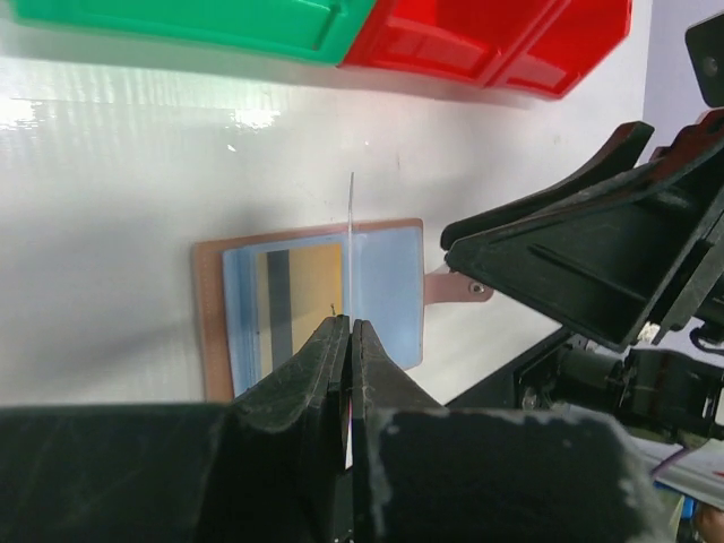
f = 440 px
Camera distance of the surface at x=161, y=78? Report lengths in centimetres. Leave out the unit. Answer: 18.1
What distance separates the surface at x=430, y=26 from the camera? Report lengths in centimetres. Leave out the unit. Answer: 21.5
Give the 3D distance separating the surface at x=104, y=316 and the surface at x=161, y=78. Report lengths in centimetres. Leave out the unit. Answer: 10.0
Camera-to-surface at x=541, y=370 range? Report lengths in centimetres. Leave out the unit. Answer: 45.3
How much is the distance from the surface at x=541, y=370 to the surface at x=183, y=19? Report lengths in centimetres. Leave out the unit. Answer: 43.2
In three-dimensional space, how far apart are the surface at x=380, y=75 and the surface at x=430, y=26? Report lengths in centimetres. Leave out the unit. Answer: 5.1
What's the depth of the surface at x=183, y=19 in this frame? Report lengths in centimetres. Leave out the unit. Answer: 15.0
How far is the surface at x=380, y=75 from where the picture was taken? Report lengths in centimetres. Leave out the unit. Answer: 26.0
